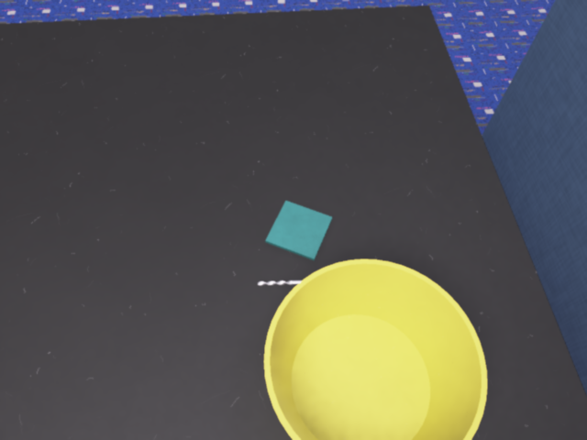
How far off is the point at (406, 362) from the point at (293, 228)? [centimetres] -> 19.9 centimeters
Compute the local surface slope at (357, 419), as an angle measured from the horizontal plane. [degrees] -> 0°
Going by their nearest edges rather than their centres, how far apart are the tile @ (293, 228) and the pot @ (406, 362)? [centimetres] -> 6.6 centimeters
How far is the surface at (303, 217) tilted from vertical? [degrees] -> 90°
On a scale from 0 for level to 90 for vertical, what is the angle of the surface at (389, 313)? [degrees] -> 74°
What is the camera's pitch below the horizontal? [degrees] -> 59°
